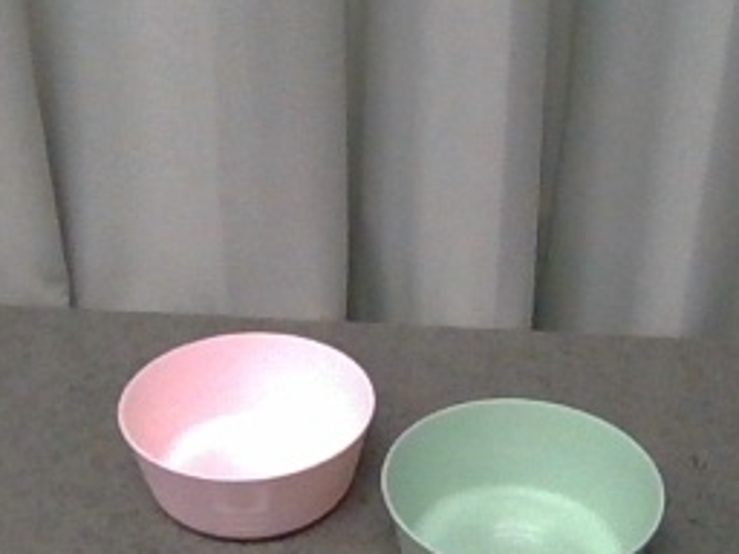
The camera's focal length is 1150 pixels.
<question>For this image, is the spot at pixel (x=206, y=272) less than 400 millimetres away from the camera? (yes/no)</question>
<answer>No</answer>
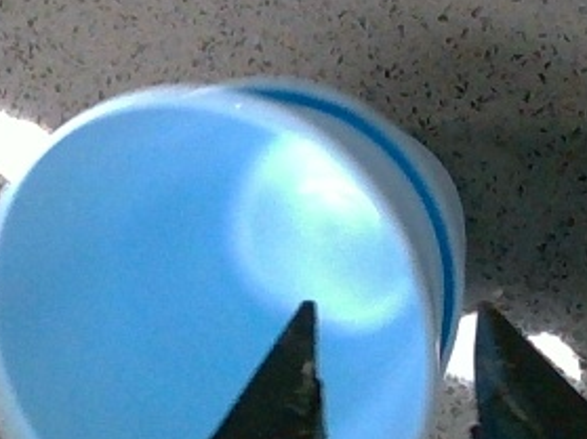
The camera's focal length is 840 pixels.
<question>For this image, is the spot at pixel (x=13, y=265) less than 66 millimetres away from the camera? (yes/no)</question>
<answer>No</answer>
